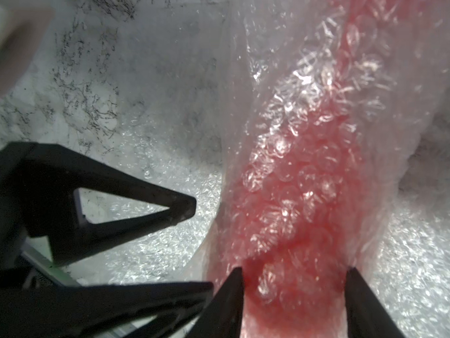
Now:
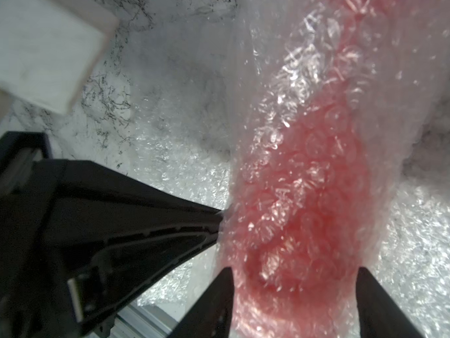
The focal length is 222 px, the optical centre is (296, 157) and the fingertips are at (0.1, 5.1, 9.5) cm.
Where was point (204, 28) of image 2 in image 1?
[196, 38]
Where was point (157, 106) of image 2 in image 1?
[144, 115]
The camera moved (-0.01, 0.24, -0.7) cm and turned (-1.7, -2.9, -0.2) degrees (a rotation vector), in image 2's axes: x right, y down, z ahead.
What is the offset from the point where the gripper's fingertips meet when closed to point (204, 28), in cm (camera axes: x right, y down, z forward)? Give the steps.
In image 1: (196, 38)
Lens distortion: small
Corrected for the turn = (196, 38) rotated by (1.7, 2.9, 0.2) degrees = (208, 32)
Disparity in x = 208 - 204 = 4 px, too small to triangulate
Depth by eye ≈ 19.6 cm
Right of the camera ≈ -8.1 cm
Down from the camera ≈ -10.6 cm
From the fingertips = (right, down, depth) - fingertips = (-8.1, -10.6, 19.6) - (0.1, 5.1, 9.5) = (-8.2, -15.7, 10.1) cm
Is that point where the fingertips would close? no
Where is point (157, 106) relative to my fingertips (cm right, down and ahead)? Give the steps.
In image 1: (144, 115)
Lens distortion: small
Corrected for the turn = (144, 115) rotated by (1.7, 2.9, 0.2) degrees = (159, 109)
Disparity in y = 109 - 106 = 3 px, too small to triangulate
Depth by eye ≈ 22.7 cm
Right of the camera ≈ -14.2 cm
Down from the camera ≈ -4.9 cm
From the fingertips = (right, down, depth) - fingertips = (-14.2, -4.9, 22.7) - (0.1, 5.1, 9.5) = (-14.3, -10.0, 13.2) cm
Is that point where the fingertips would close? no
